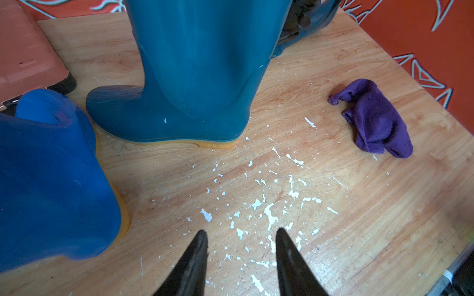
- From the camera's view, is it false that the bright blue rubber boot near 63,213 is to the right of the gripper?
- yes
- Would tapping the bright blue rubber boot from the right move it closer to the middle of the image?
- no
- Splitting the photo down the middle, which half would be safe to throw away if the deep-purple fabric cloth near 376,118 is needed, left or right?
- left
